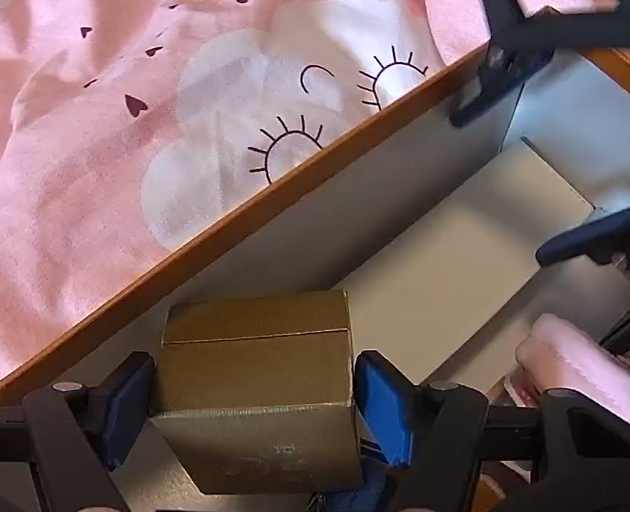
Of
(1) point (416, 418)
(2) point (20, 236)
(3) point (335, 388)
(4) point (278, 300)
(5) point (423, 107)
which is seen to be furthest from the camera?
(2) point (20, 236)

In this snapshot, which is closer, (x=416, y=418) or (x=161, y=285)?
(x=416, y=418)

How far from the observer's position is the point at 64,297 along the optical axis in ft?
0.81

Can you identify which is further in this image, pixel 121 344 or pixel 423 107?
pixel 423 107

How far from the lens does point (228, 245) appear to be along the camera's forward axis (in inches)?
6.54

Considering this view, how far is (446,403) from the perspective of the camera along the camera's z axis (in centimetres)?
10.0

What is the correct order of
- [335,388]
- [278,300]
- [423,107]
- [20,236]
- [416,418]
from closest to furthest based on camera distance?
[416,418] < [335,388] < [278,300] < [423,107] < [20,236]

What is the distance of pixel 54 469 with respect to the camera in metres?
0.07

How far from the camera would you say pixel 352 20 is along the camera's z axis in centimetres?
33.7

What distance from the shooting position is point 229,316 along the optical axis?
0.509 ft

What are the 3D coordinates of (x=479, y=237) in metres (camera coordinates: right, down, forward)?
(0.079, -0.008, 0.253)

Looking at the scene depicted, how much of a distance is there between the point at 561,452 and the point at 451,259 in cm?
17.7

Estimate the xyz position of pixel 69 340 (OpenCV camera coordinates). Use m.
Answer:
(-0.069, 0.025, 0.141)

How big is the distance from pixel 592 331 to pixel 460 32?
0.661 ft

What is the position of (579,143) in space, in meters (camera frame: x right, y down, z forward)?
(0.136, -0.055, 0.250)

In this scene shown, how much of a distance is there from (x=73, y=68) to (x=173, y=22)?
0.09 metres

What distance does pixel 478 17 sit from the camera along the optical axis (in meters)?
0.32

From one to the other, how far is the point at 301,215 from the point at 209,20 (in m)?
0.18

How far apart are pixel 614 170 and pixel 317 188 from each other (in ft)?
0.53

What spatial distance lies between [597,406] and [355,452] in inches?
3.01

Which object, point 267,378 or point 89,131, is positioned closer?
point 267,378

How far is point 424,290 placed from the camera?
0.794 feet

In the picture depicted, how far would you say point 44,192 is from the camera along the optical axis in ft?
0.83
